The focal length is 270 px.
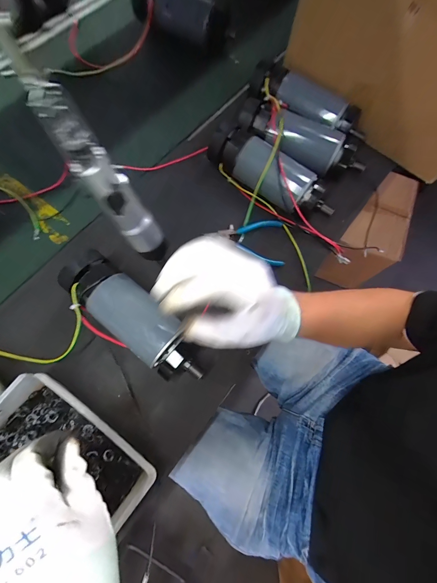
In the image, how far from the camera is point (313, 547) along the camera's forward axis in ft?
1.358

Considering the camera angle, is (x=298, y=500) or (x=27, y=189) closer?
(x=298, y=500)

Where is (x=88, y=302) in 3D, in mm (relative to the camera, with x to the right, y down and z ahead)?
(-171, 14, 350)

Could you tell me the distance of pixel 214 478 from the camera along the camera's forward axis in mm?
456

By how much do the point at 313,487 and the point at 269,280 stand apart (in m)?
0.377

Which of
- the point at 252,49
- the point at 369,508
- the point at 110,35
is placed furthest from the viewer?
the point at 110,35

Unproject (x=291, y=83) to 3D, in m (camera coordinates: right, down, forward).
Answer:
(0.147, -0.416, 0.534)

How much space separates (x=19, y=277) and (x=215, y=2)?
72.0 centimetres

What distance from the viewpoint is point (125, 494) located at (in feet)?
1.091

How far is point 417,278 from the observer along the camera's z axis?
1568 millimetres

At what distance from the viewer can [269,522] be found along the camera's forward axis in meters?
0.442

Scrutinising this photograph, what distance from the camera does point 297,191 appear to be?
1.429 ft

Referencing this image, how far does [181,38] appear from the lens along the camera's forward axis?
0.701 m

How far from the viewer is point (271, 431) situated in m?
0.528

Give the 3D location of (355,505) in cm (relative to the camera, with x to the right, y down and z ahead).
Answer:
(17.9, 27.9, 34.7)

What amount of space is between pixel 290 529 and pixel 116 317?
44.0 cm

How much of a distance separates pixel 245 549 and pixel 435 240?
165.8cm

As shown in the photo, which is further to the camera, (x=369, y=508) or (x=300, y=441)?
(x=300, y=441)

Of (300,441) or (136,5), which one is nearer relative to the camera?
(300,441)

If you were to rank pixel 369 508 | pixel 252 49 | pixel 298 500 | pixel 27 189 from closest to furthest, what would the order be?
pixel 369 508 < pixel 298 500 < pixel 27 189 < pixel 252 49

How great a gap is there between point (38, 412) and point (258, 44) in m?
0.764

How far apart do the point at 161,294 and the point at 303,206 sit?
31.7 cm

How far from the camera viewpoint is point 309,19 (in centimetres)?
49.9
